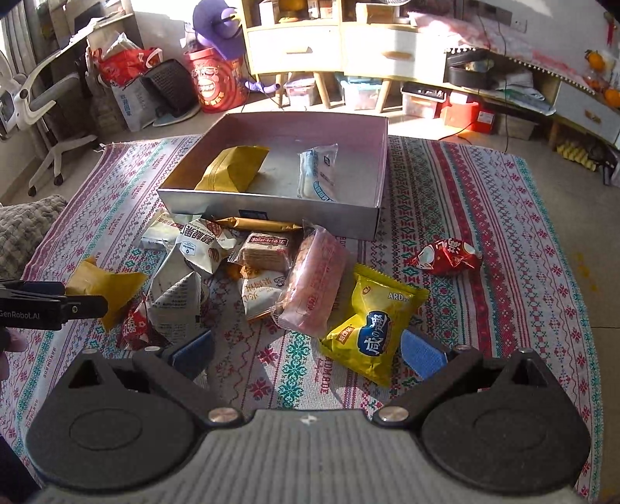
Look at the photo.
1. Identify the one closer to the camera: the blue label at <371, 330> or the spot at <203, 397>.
the spot at <203, 397>
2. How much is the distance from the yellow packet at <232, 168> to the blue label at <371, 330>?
about 0.225 m
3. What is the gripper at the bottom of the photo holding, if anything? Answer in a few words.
Nothing, it looks empty
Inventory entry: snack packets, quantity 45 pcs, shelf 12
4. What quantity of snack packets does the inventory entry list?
The entry lists 45 pcs of snack packets.
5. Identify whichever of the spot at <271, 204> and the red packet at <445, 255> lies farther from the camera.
the spot at <271, 204>
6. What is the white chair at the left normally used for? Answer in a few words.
Sitting on
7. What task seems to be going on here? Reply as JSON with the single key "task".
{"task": "sorting packets between the patterned cloth and an open box"}
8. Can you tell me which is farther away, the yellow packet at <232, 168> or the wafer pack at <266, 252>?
the yellow packet
